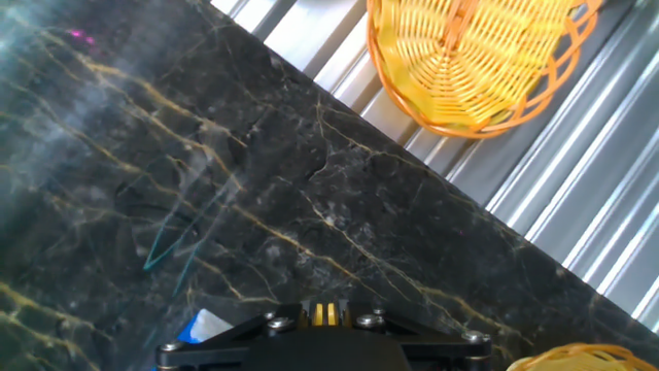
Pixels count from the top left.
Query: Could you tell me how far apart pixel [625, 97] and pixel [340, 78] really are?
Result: about 22.5 centimeters
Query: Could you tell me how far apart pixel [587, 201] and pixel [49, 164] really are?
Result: about 37.2 centimeters
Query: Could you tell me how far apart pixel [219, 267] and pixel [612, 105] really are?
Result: about 31.3 centimeters
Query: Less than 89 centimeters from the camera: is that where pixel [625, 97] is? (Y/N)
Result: Y
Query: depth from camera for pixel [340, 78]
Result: about 31.2 centimeters
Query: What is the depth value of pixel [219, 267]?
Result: about 30.3 centimeters
